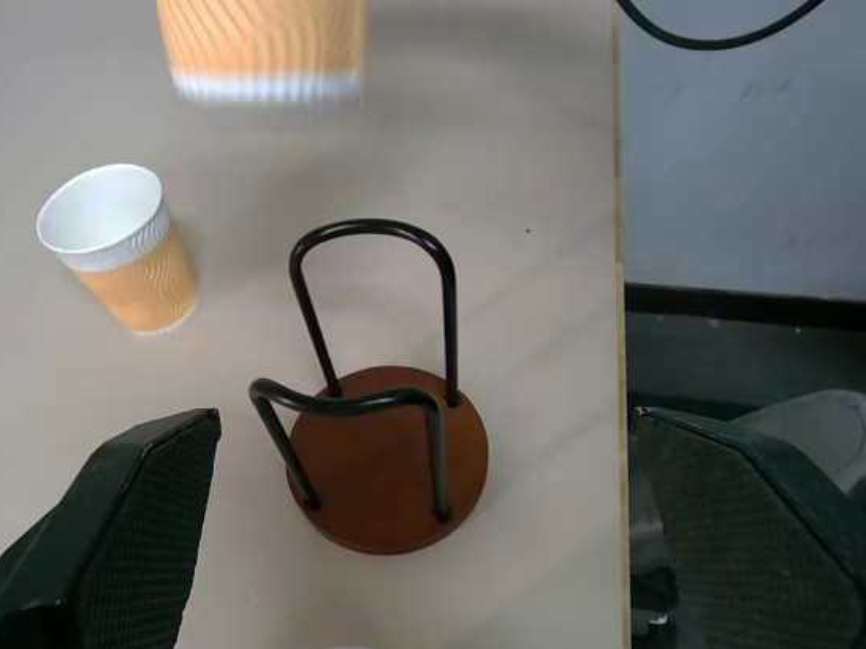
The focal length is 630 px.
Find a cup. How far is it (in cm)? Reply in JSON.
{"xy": [108, 225], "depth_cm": 36.7}
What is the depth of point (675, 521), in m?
0.091
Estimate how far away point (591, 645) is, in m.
0.269
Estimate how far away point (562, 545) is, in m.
0.291
